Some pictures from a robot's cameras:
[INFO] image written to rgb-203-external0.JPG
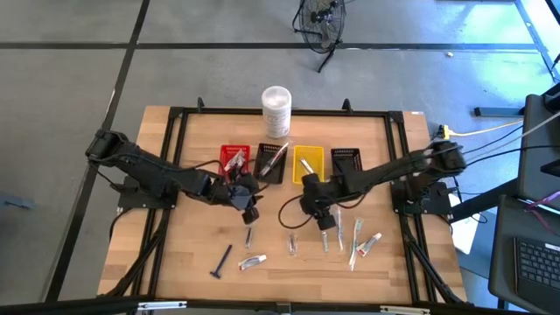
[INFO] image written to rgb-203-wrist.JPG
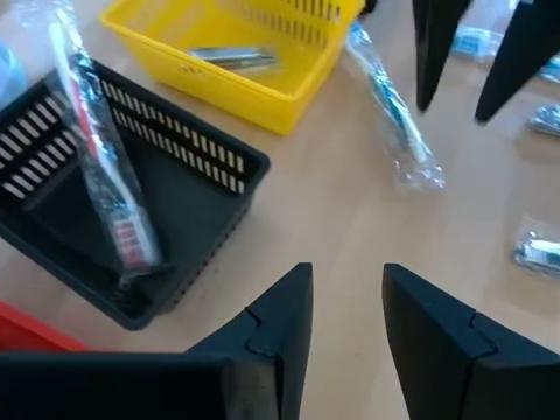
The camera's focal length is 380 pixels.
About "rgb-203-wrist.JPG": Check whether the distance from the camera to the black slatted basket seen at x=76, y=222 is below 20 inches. Yes
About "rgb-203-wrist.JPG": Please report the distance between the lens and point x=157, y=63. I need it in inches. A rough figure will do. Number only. 11
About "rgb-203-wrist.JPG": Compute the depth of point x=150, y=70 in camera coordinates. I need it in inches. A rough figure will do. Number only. 12
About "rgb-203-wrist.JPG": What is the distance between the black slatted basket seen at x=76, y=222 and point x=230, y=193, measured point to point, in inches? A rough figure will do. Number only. 4
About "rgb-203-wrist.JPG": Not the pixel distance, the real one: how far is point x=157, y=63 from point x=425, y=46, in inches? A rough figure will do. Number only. 7
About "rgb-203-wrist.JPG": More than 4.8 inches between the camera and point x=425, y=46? Yes
